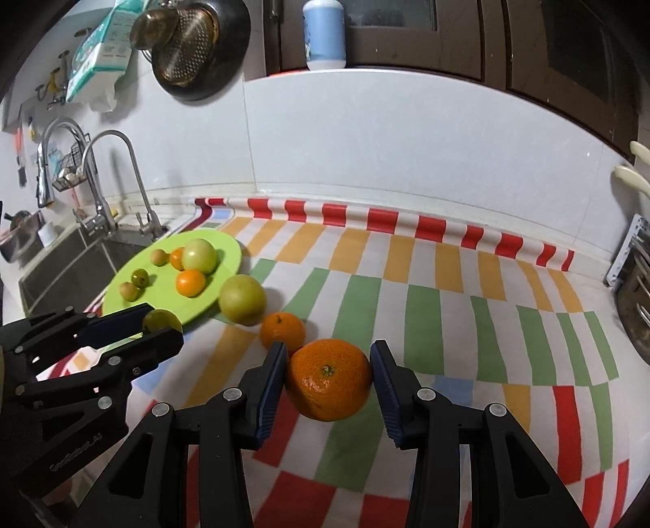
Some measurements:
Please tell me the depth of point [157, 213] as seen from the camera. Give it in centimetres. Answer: About 51.0 centimeters
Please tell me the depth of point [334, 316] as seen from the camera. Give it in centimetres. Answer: About 25.3 centimeters
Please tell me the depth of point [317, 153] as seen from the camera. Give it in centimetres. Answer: About 34.8 centimeters
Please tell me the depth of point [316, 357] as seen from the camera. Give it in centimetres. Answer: About 10.4 centimeters
